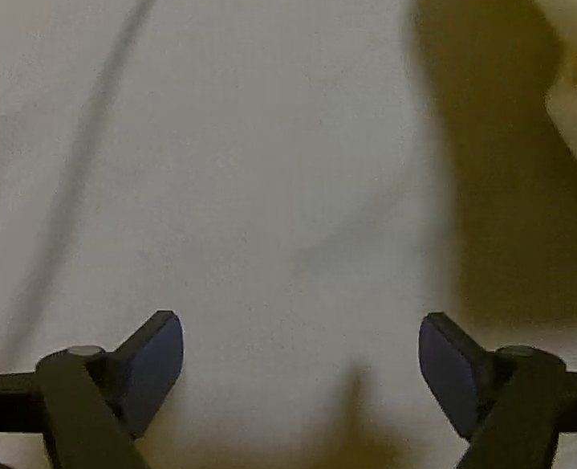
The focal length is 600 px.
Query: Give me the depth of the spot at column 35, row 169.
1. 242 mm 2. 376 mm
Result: 1
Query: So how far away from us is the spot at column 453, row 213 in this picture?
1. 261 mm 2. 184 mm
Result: 1
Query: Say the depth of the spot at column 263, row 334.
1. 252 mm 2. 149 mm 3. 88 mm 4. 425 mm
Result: 1
